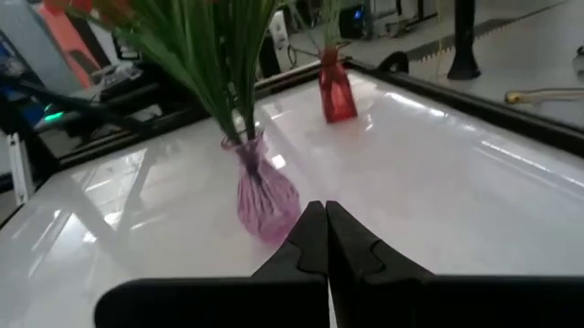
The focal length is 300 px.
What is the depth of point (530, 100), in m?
1.970
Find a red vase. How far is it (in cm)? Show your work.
Location: (339, 108)
Edge pixels: (324, 50), (342, 119)
Size in the image = √((342 - 324)² + (119 - 50)²) = 71 px
True size ≈ 11.0 cm
Depth = focal length × true size / size in the image = 300 × 11.0 / 71 = 46.5 cm
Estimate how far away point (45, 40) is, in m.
3.495
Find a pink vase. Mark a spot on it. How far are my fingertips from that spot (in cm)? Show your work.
Where the fingertips would meet: pixel (324, 215), depth ≈ 10.9 cm
Pink vase: pixel (268, 199), depth ≈ 26.4 cm
Forward = object depth - fingertip depth = 26.4 - 10.9 = 15.5 cm
Right of the fingertips ≈ -3.5 cm
Down from the fingertips ≈ 1.1 cm
Total distance = √(forward² + right² + down²) = √(15.5² + (-3.5)² + 1.1²) = 15.9 cm
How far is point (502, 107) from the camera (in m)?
0.361
